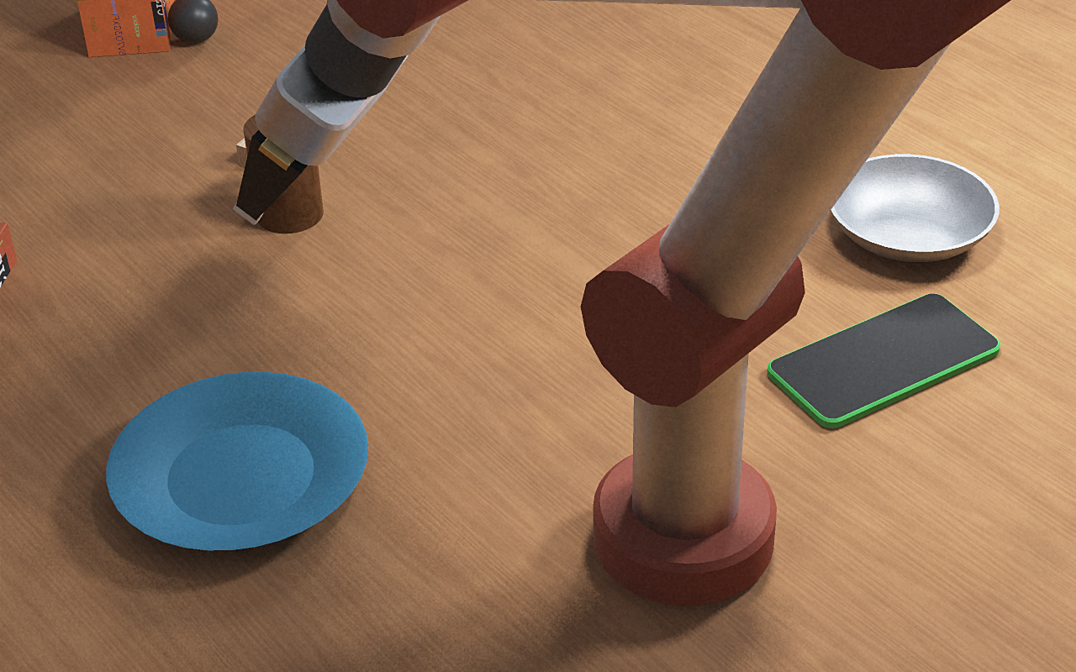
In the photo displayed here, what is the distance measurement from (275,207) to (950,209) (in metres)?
0.50

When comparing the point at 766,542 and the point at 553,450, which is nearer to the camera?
the point at 766,542

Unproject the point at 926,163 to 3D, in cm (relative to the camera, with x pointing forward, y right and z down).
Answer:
(137.5, 29.3, -13.0)

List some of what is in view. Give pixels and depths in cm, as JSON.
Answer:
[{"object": "plate", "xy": [237, 460], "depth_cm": 117.2}, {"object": "bowl", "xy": [916, 208], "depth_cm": 136.9}]

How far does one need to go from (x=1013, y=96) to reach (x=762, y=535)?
23.21 inches

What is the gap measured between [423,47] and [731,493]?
65.5cm

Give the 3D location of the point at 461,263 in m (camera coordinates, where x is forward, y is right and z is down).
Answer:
(1.336, -0.056, -0.053)

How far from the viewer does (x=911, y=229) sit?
134.9cm

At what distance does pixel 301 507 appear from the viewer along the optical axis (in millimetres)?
1130

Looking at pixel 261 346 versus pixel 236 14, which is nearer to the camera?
pixel 261 346

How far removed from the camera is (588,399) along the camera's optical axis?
3.991 ft

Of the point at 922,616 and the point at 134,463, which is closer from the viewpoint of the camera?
the point at 922,616

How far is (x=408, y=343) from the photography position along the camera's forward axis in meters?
1.27

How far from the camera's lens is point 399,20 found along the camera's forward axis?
3.367 ft

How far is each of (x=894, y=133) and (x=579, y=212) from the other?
0.27 meters

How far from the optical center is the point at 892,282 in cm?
130.7

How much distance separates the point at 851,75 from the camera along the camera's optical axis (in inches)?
31.37

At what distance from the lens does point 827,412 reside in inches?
46.79
